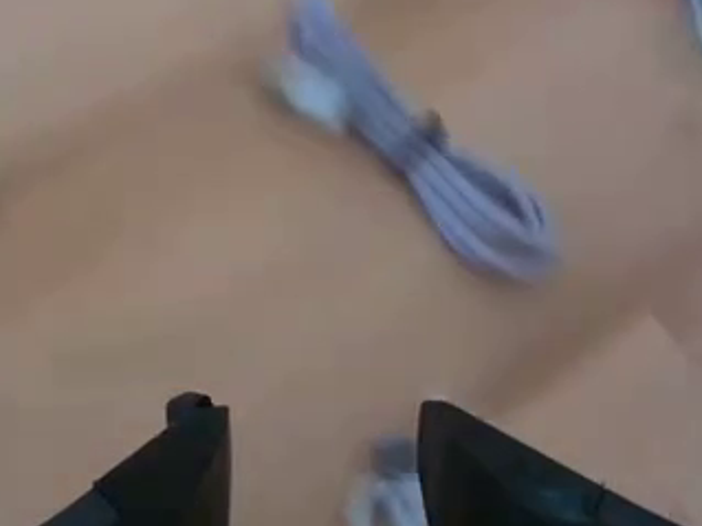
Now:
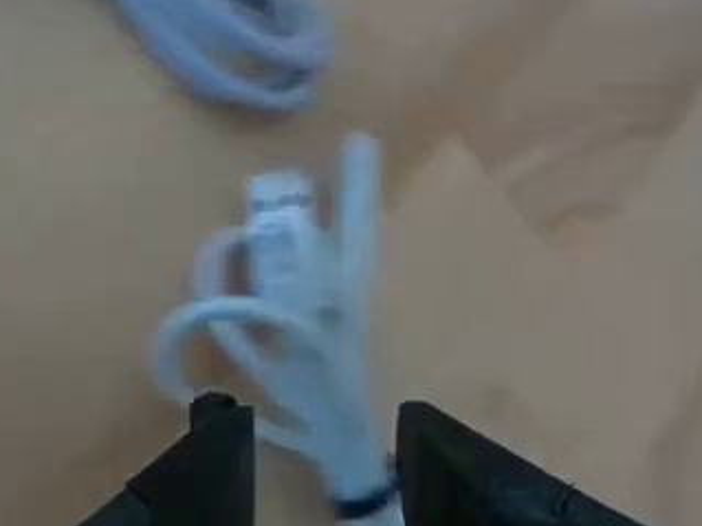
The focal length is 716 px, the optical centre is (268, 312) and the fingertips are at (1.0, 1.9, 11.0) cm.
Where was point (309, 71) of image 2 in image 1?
[541, 252]
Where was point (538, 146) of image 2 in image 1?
out of view
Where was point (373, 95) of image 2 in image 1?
[590, 284]
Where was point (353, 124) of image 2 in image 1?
[571, 302]
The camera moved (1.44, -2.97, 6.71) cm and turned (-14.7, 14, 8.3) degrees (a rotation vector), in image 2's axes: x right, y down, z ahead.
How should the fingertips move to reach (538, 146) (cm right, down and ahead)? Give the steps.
In image 1: out of view, so can't triangulate
Depth ≈ 18.0 cm
Right of the camera = (x - centre x) · depth / focal length = (538 - 268) · 18.0 / 716 = 6.8 cm
Down from the camera = (y - centre y) · depth / focal length = (146 - 312) · 18.0 / 716 = -4.2 cm
From the fingertips = (right, down, depth) - fingertips = (6.8, -4.2, 18.0) - (1.0, 1.9, 11.0) = (5.8, -6.1, 7.0) cm
Between the fingers? no
